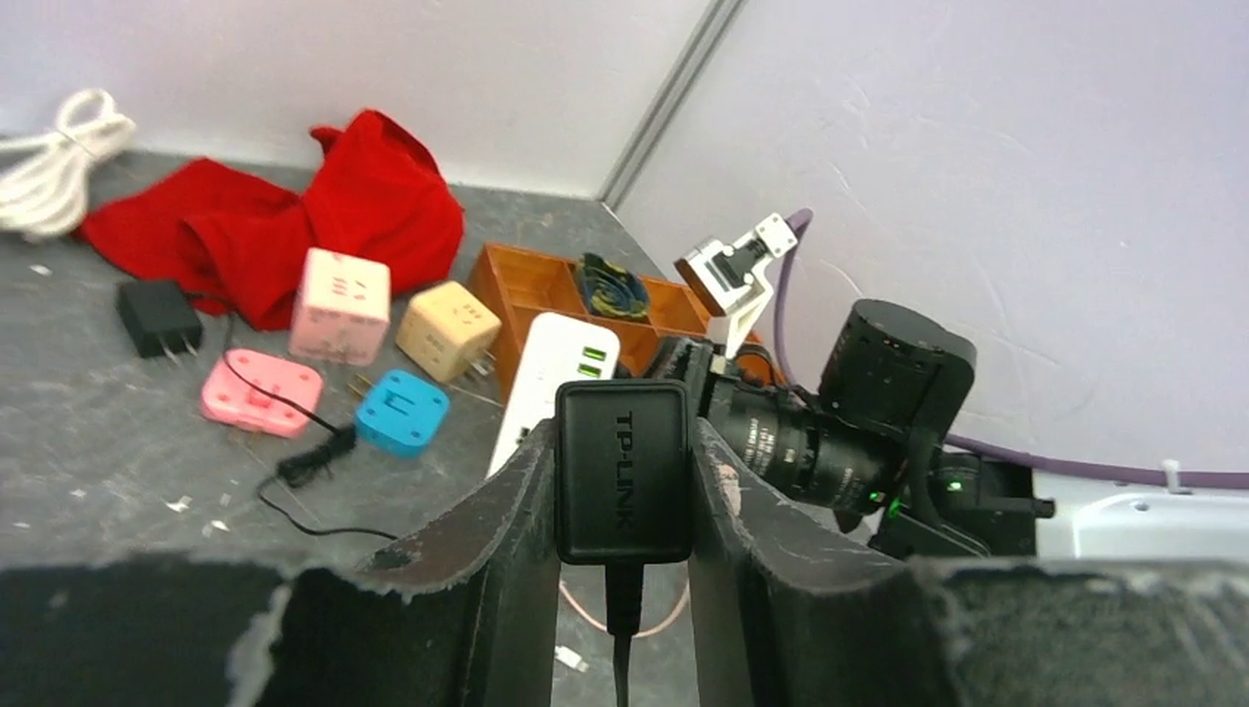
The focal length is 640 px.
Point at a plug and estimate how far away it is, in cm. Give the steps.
Pixel: (162, 324)
Opposite edges: (140, 281), (176, 352)
Span in the image = √((176 − 140)² + (352 − 281)²) = 80 px
Real span ≈ 5.4 cm
Depth = focal length × real span ÷ span in the image = 640 × 5.4 ÷ 80 = 43.2 cm
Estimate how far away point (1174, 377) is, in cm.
55.4
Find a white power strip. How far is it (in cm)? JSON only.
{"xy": [570, 352], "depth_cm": 34.4}
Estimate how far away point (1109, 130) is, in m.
0.567
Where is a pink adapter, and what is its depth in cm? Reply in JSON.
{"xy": [236, 405], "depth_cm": 40.7}
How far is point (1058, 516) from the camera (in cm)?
30.2
